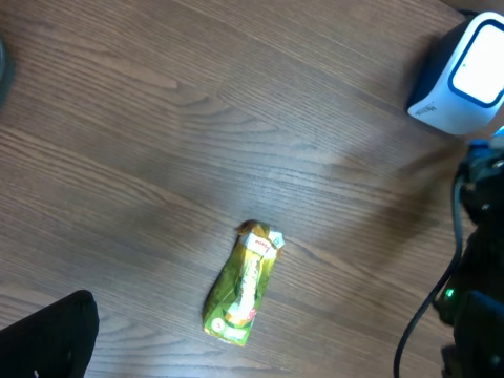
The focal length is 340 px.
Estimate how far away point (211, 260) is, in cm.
41.6
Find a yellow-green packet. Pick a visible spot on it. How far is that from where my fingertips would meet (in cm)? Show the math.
Where the fingertips would meet: pixel (267, 311), depth ≈ 9.5 cm
Yellow-green packet: pixel (237, 292), depth ≈ 37.9 cm
Forward = object depth - fingertip depth = 37.9 - 9.5 = 28.4 cm
Right of the fingertips ≈ -3.6 cm
Down from the fingertips ≈ 8.0 cm
Straight-line distance = √(forward² + right² + down²) = √(28.4² + (-3.6)² + 8.0²) = 29.7 cm
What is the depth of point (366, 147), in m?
0.449
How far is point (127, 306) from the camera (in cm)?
40.0
